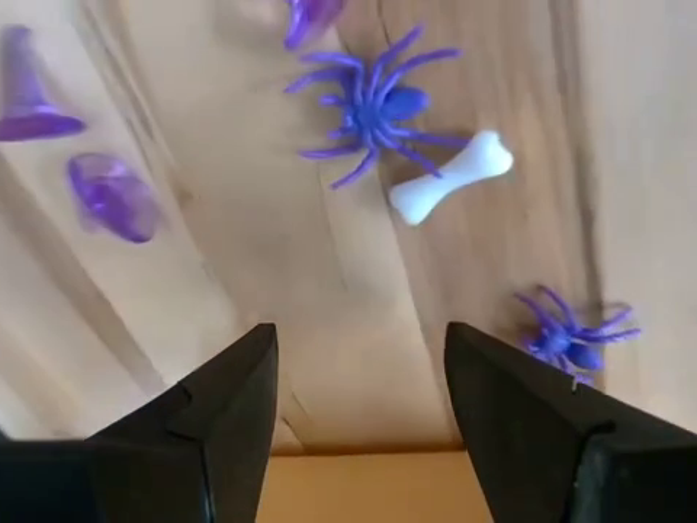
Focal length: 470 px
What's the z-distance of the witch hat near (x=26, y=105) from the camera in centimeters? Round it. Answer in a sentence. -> Along the camera's viewing axis, the witch hat near (x=26, y=105) is 10 centimeters out.
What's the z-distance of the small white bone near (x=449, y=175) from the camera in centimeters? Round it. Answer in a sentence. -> Along the camera's viewing axis, the small white bone near (x=449, y=175) is 10 centimeters out.
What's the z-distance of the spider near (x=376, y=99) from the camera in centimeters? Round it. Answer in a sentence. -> Along the camera's viewing axis, the spider near (x=376, y=99) is 9 centimeters out.
